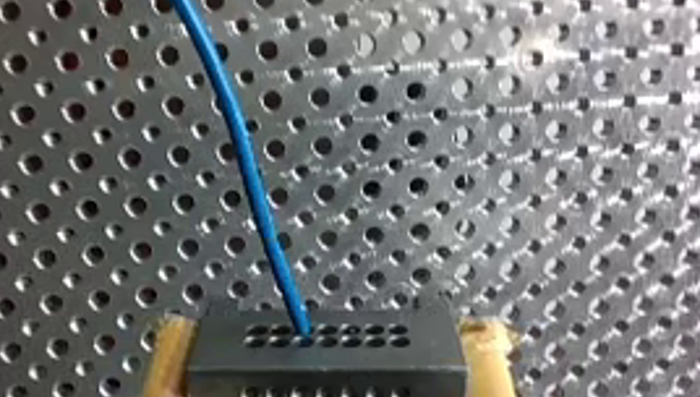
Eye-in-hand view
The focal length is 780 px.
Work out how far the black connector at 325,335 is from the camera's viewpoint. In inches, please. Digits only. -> 4.2
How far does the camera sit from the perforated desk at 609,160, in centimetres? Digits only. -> 33.3
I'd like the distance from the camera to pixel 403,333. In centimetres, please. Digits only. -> 10.9
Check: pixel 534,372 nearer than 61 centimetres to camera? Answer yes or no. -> yes
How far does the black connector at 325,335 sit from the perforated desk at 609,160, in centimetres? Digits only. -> 25.4
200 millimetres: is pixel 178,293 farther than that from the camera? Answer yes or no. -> yes
